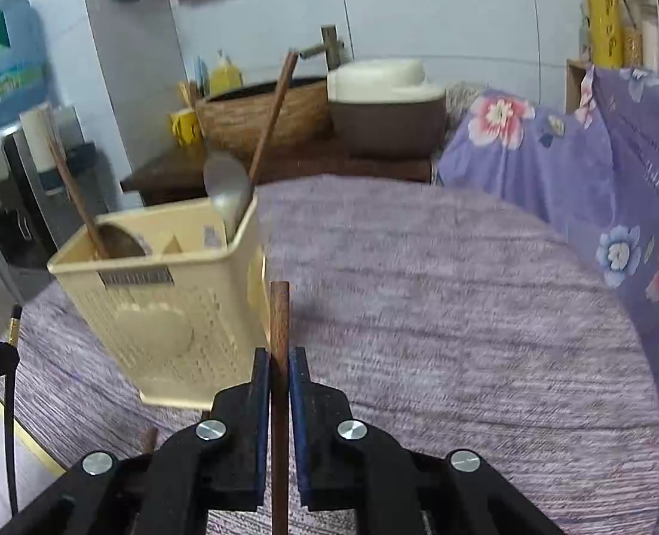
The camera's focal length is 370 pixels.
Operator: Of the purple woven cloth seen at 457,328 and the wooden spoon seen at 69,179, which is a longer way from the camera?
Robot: the purple woven cloth
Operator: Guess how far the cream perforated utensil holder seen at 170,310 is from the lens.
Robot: roughly 0.206 m
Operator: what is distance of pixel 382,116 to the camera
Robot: roughly 0.630 m
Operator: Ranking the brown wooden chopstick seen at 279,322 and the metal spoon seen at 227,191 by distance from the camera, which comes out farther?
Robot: the metal spoon
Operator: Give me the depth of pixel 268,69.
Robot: roughly 1.062 m
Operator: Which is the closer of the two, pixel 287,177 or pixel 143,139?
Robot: pixel 287,177
